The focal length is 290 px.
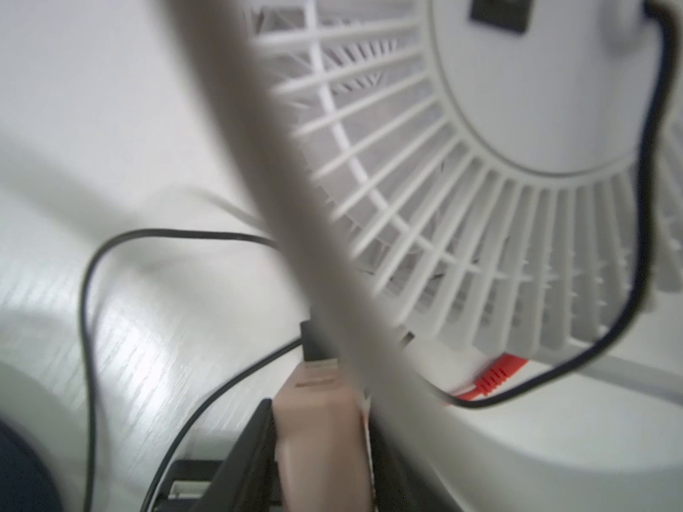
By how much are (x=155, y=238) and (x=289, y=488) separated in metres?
0.091

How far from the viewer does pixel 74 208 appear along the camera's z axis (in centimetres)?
9.7

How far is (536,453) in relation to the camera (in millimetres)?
168

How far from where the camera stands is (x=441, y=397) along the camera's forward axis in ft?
0.480

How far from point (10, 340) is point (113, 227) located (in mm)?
56

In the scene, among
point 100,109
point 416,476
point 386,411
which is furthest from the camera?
point 386,411

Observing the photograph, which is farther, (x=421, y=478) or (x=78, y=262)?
(x=78, y=262)

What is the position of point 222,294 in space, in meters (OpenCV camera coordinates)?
(-0.049, 0.014, 0.114)

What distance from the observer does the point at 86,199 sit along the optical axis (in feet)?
0.319

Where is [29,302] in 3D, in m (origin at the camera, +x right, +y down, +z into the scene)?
(-0.116, 0.016, 0.098)

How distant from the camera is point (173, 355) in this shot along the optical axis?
11.3 cm

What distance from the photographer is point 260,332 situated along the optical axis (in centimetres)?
12.0

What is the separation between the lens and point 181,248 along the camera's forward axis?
108mm

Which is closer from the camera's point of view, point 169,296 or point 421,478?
point 421,478

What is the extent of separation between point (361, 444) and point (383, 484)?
1.2 cm

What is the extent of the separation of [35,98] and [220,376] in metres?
0.115

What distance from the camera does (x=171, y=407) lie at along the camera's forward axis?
0.116 metres
